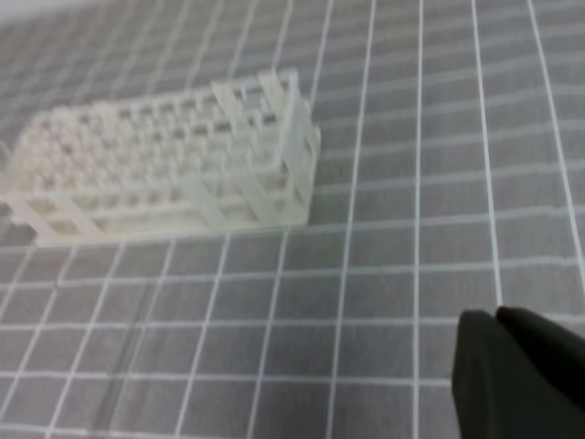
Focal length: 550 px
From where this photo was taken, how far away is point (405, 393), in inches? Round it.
The depth is 12 in.

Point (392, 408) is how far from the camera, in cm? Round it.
About 31 cm.

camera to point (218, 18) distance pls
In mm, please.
About 640 mm.

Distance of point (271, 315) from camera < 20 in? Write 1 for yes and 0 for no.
1

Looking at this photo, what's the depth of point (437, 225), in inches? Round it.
Close to 15 in.

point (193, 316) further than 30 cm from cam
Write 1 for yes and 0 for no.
1

